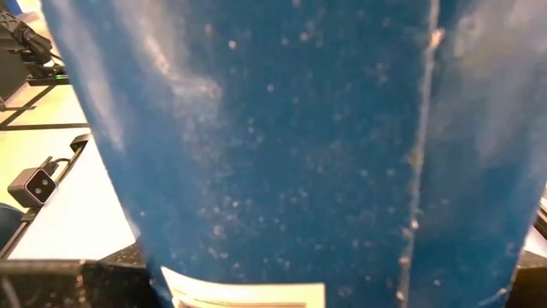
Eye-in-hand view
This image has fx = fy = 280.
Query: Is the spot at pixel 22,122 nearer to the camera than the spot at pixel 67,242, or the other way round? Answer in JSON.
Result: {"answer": "spot at pixel 67,242"}
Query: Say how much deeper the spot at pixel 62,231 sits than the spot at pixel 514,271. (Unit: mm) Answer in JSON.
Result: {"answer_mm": 331}
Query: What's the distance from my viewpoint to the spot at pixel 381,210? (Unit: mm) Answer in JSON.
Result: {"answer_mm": 46}
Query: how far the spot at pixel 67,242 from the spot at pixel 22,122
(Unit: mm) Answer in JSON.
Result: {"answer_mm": 2446}
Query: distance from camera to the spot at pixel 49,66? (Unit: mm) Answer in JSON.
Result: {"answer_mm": 697}
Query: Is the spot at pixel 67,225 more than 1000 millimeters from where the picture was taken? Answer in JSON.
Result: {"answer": false}
